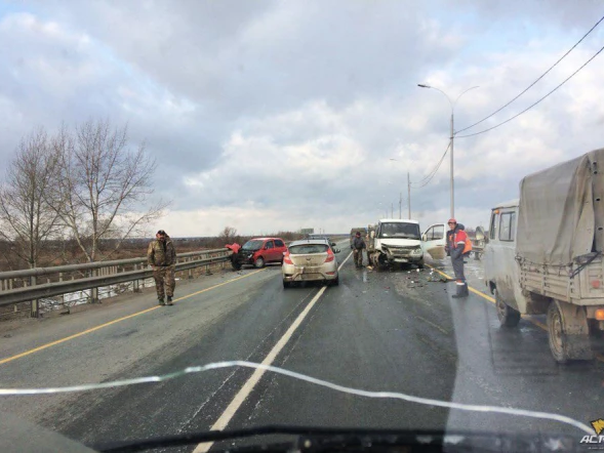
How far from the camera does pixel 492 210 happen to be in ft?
27.0

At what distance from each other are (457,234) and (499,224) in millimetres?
4117

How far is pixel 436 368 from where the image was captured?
212 inches

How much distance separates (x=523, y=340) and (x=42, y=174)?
934 inches

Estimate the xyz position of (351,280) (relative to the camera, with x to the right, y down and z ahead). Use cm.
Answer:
(180, 198, 1658)

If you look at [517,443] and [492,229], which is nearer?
[517,443]

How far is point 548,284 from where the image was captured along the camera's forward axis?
5.36 metres

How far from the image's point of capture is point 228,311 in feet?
33.5

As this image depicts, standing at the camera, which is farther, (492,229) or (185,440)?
(492,229)

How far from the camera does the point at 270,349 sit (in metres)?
6.53

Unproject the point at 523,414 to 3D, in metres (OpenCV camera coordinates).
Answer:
(1.92, 1.63, 3.90)

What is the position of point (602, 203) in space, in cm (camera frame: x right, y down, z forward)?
(318, -24, 477)

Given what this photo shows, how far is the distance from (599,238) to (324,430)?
11.8 ft

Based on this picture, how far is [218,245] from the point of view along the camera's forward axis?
50.7m

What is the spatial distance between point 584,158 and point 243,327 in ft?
19.5

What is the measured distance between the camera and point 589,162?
4.83 m

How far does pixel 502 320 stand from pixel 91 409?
21.0ft

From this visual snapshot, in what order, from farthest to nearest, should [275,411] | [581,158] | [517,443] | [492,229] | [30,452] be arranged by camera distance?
1. [492,229]
2. [581,158]
3. [275,411]
4. [30,452]
5. [517,443]

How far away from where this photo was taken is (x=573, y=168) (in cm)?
501

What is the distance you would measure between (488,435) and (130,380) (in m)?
3.98

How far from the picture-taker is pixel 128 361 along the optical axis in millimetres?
6154

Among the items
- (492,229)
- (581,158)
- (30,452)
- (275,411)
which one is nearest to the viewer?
(30,452)

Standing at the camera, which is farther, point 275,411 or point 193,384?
point 193,384
